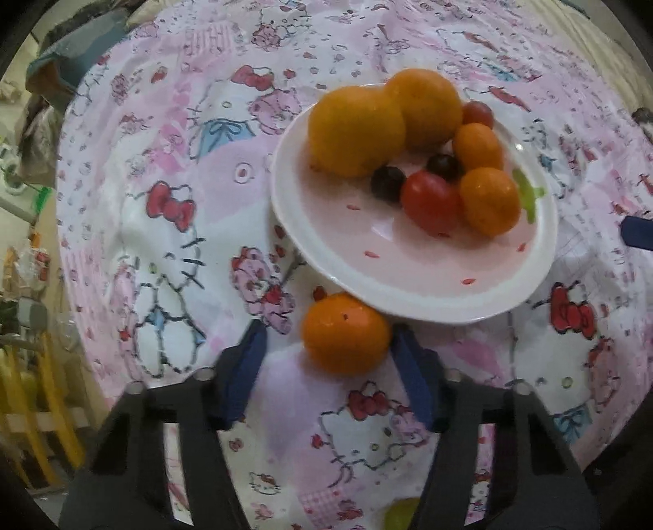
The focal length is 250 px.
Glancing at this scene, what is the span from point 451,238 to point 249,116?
7.10 inches

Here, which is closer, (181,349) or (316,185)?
(181,349)

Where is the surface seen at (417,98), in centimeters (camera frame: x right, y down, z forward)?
(6.0, -10.8, 13.4)

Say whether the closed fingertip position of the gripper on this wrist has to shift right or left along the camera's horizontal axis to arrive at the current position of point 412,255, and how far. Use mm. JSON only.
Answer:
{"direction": "right", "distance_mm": 49}

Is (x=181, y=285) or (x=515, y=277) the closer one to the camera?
(x=515, y=277)

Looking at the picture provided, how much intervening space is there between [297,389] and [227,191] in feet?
0.425

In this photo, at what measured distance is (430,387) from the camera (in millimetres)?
70

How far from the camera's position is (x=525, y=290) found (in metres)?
0.100

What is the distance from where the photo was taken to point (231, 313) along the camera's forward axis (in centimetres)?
13.4

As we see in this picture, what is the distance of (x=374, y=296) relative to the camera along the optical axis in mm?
108

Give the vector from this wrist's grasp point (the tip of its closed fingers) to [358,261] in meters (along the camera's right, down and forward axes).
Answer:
(0.017, -0.035, 0.000)

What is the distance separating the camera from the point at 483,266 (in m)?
0.129

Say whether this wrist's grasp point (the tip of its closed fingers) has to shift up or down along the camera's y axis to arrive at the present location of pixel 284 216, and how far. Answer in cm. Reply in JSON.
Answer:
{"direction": "up", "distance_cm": 5.8}

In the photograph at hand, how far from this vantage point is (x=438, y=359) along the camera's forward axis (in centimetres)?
8.5

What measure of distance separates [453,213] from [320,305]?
3.55 inches

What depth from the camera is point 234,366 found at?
3.13 inches

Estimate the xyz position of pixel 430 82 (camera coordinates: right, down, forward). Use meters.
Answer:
(0.070, -0.123, 0.130)

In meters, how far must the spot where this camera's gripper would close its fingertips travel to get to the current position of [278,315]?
0.027

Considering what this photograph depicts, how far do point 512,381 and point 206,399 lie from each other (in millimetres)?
168

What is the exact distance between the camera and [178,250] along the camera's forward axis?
0.459 feet

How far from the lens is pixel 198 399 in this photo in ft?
0.201

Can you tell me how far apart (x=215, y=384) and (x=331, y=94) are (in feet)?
0.505

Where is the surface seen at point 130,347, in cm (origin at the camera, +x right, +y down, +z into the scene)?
(-12.9, 5.6, 11.9)

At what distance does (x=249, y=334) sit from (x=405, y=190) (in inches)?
4.40

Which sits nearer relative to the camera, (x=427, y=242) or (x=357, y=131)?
(x=357, y=131)
